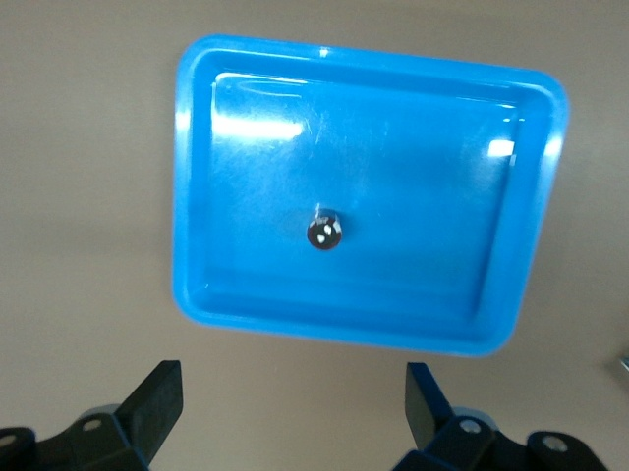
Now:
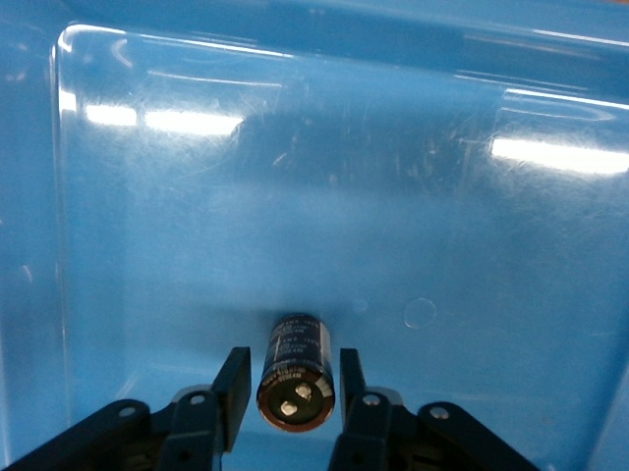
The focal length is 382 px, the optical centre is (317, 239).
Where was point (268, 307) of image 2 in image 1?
[309, 205]
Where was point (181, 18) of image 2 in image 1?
[271, 69]
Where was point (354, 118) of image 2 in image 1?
[349, 110]
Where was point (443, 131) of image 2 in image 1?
[391, 115]
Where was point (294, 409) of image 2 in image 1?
[323, 238]
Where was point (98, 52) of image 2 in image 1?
[232, 85]
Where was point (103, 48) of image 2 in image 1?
[234, 83]
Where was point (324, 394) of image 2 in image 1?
[337, 231]
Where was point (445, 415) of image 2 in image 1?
on the gripper
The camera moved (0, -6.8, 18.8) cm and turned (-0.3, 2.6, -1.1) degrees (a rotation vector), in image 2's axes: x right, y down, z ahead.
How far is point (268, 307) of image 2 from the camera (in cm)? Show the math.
Match in image 1: (309, 205)
Lens distortion: small
Without the rotation = (309, 205) rotated by (0.3, -2.6, 1.1) degrees = (292, 203)
Disparity in y = 203 - 307 = -104 px
Pixels from centre = 203 - 239 = -36 px
Depth = (focal length * move down - pixels from centre * move ahead) / disparity = (382 * (-6.8) - (-36) * 18.8) / (-104) = (-2597.6 - (-676.8)) / (-104) = -1920.8 / (-104) = 18.5 cm
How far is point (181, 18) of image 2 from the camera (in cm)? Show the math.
Match in image 1: (271, 69)
Lens distortion: small
Without the rotation = (271, 69) rotated by (0.3, -2.6, 1.1) degrees = (257, 64)
Disparity in x = 257 - 181 = 76 px
Pixels from centre = 257 - 317 = -60 px
Depth = (focal length * move right - pixels from centre * move ahead) / disparity = (382 * 0 - (-60) * 18.8) / 76 = (0 - (-1128)) / 76 = 1128 / 76 = 14.8 cm
